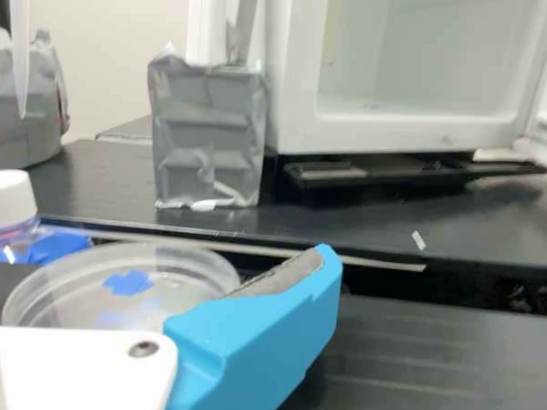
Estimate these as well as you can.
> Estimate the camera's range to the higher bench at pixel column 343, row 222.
12.9 inches
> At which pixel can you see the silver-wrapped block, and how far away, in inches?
column 210, row 136, 12.7 inches
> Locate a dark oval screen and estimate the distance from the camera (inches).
not in this picture
